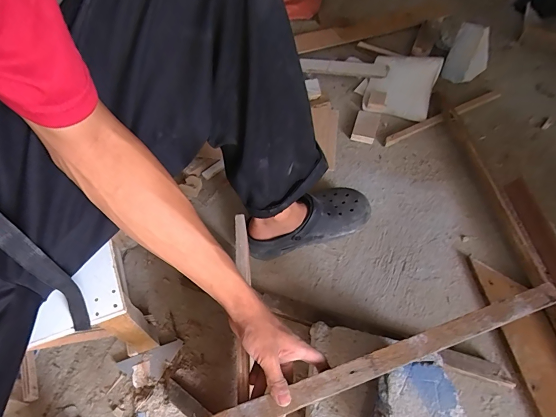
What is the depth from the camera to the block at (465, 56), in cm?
92.9
